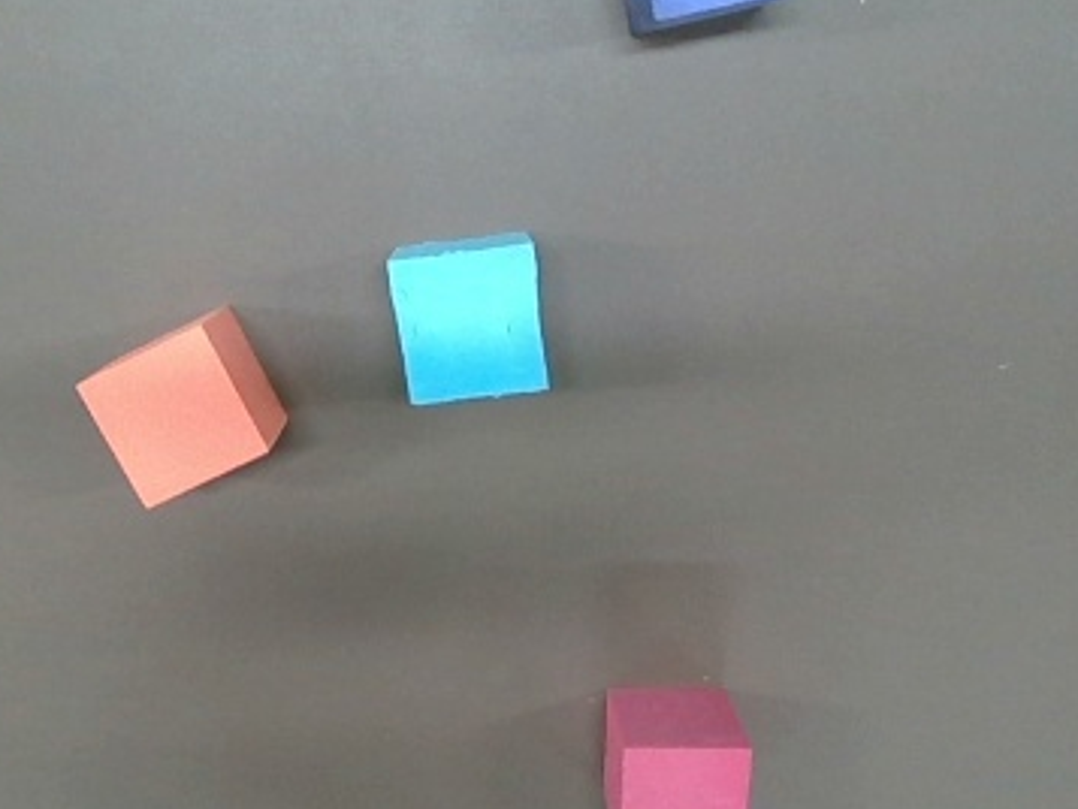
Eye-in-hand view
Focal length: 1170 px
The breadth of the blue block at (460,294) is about 6 cm.
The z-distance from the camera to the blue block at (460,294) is 47 cm.
